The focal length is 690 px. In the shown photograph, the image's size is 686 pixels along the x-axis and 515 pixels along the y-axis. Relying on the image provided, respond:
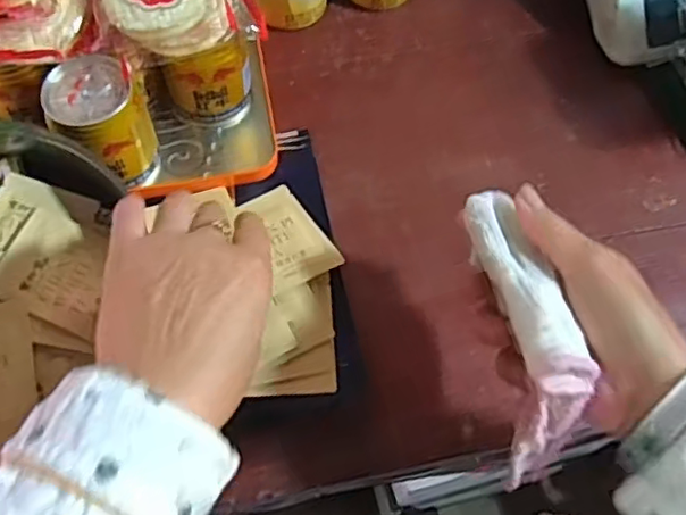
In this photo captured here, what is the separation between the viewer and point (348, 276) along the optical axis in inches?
18.33

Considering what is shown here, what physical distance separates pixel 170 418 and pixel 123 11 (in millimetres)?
254

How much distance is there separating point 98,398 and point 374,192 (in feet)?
0.892

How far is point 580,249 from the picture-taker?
0.341 m

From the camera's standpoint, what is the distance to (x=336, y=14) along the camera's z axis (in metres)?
0.558

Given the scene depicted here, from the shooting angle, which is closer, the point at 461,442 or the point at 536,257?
the point at 536,257

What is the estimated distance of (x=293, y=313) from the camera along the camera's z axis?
437 millimetres

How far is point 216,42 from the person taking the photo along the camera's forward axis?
16.92 inches

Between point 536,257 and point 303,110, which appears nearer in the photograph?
point 536,257

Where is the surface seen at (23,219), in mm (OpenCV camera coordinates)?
(-201, -25, 426)

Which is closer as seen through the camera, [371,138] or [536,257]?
[536,257]

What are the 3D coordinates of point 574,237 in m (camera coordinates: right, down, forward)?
(0.111, -0.012, 0.344)

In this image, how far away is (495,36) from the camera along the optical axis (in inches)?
21.94

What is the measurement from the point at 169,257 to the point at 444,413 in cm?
21.4

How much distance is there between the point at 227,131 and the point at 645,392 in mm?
327

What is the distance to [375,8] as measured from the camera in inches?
21.83

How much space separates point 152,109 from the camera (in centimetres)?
51.3

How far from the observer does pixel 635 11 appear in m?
0.515

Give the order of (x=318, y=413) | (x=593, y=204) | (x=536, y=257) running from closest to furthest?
(x=536, y=257) < (x=318, y=413) < (x=593, y=204)

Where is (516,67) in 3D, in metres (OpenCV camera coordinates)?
(0.138, -0.155, 0.547)

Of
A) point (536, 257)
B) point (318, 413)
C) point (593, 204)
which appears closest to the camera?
point (536, 257)

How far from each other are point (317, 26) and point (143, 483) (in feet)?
1.308

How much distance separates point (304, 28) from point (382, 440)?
1.040 feet
